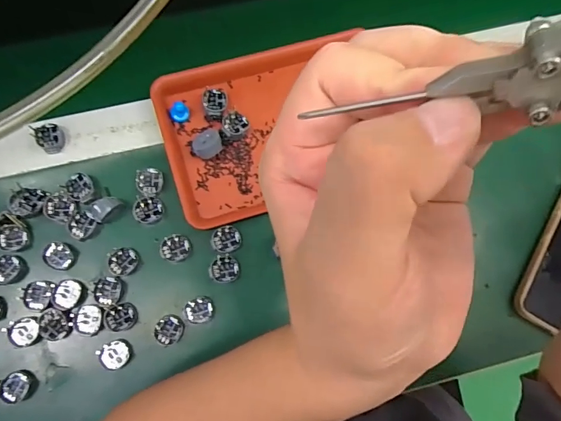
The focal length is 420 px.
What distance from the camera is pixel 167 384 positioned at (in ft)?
0.815

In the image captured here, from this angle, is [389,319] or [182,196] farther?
[182,196]

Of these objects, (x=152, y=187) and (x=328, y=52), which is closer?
(x=328, y=52)

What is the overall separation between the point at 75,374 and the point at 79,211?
155 mm

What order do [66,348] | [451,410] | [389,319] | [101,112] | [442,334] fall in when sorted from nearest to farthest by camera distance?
[389,319] → [442,334] → [66,348] → [101,112] → [451,410]

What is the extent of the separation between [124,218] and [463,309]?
328 mm

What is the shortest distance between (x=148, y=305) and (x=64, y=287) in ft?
0.264

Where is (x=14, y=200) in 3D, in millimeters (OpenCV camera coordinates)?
(-251, -9, 374)

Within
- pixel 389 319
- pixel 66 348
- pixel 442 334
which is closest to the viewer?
pixel 389 319

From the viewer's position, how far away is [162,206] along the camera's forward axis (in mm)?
403

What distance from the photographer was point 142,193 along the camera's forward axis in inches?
15.56

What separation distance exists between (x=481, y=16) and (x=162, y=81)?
0.419 m

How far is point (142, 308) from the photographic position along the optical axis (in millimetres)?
383

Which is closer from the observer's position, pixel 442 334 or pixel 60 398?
pixel 442 334

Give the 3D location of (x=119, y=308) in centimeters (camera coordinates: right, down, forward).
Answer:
(-15.2, 9.2, 37.6)

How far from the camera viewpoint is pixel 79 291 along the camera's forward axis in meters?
0.380

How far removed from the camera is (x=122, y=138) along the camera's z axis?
413 mm

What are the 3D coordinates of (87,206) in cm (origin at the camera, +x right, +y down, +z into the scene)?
(-19.1, -0.4, 39.7)

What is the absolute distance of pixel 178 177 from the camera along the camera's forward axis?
1.300 feet

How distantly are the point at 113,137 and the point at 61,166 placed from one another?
0.190 ft

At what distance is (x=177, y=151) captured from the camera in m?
0.410

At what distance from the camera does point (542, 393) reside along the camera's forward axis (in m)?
0.277

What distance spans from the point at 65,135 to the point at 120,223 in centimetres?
10.3
